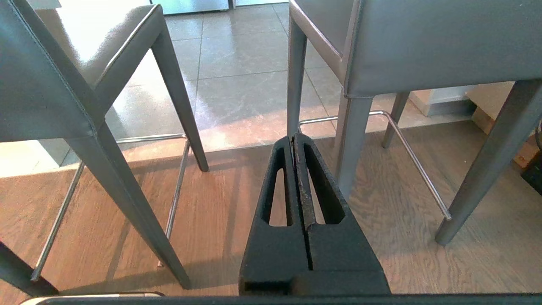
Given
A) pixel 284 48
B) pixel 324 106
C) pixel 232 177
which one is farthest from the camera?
pixel 284 48

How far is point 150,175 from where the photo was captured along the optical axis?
1.014 m

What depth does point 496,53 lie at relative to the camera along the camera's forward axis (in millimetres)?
381

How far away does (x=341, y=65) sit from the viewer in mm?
397

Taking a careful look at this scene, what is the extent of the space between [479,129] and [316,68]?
85.3 centimetres

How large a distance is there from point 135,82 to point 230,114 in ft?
2.128

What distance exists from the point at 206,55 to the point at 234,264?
53.73 inches

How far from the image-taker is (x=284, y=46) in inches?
70.28

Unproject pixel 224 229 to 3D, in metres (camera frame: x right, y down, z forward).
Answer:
(-0.156, 0.239, 0.852)

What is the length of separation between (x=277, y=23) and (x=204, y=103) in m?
1.111

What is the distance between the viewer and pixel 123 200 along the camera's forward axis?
442mm

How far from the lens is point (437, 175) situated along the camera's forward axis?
0.979m

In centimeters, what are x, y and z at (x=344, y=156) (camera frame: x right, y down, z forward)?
(12.2, 0.7, 47.0)

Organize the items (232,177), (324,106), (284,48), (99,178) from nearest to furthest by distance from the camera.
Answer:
1. (99,178)
2. (232,177)
3. (324,106)
4. (284,48)

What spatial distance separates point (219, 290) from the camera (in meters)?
0.726

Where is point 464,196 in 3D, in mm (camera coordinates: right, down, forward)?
(472, 107, 668)

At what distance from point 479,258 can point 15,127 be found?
105.8 cm

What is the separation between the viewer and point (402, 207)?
889mm

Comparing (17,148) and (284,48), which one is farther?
(284,48)

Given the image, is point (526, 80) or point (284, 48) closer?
point (526, 80)

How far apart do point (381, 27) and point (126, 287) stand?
845 mm

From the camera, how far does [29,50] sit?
0.880ft
